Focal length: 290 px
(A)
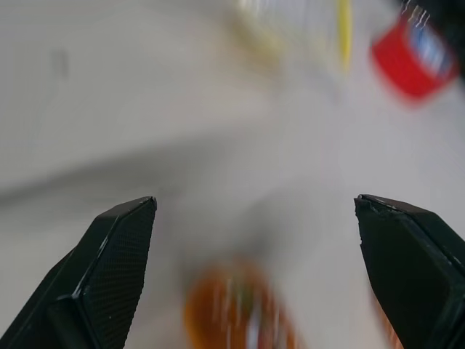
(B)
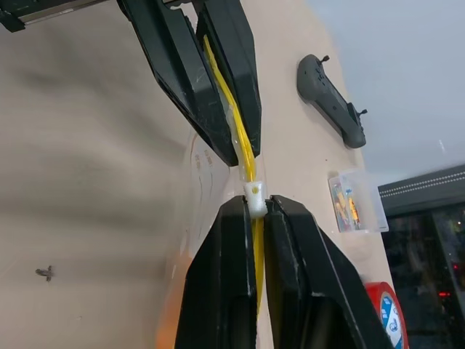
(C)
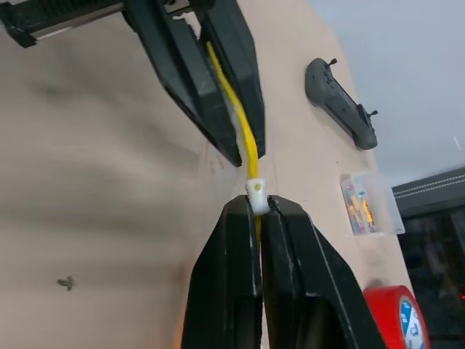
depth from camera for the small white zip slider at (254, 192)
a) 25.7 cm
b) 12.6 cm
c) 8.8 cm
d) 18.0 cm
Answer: c)
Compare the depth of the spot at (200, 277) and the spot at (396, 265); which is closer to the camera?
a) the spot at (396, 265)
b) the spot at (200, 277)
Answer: b)
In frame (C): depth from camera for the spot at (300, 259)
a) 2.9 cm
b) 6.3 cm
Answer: b)
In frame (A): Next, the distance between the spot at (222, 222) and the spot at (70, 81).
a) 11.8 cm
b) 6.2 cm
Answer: a)
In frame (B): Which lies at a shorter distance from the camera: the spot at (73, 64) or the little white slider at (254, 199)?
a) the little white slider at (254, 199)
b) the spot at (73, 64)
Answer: a)
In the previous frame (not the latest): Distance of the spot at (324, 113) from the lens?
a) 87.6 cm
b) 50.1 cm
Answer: b)
